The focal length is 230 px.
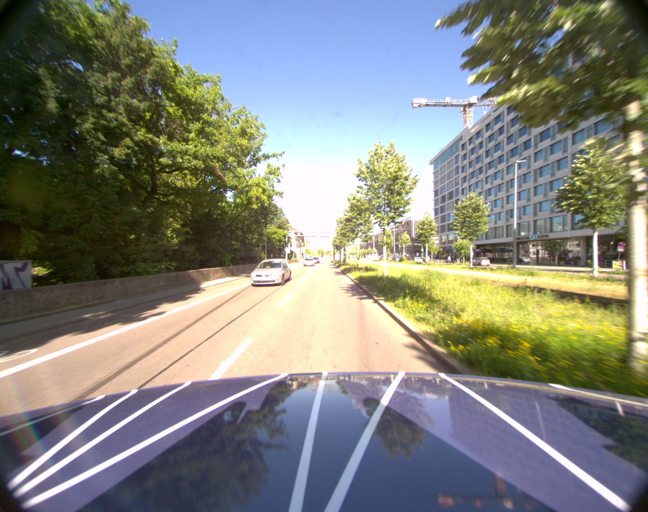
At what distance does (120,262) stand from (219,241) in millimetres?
8185

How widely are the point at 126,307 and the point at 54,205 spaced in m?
3.71

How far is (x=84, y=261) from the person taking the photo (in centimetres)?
792

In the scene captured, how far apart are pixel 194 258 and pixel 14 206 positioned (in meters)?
8.05

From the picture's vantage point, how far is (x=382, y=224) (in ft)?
39.5

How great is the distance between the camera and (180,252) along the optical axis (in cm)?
1325

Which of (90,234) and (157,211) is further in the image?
(157,211)

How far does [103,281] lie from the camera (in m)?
9.36

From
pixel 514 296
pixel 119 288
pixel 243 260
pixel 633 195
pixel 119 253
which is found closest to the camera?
pixel 633 195

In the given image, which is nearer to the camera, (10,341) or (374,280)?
(10,341)

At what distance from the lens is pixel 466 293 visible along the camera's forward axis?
811cm

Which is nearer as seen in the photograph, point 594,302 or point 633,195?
point 633,195

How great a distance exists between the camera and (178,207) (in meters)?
14.4

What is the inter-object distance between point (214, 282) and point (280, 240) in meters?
30.0

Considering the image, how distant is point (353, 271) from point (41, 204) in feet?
50.3

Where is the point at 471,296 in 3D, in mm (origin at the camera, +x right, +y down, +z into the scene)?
(4629, 1187, 7208)

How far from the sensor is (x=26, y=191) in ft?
22.2

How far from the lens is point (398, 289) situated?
8911 millimetres

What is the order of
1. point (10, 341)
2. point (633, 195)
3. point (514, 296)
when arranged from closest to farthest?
point (633, 195) → point (10, 341) → point (514, 296)

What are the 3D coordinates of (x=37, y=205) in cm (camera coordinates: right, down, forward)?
(-857, -157, 677)

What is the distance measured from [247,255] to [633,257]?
25.9 m

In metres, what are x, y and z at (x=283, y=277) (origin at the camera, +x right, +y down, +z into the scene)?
(-2.30, 1.04, 12.65)

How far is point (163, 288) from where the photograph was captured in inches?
411
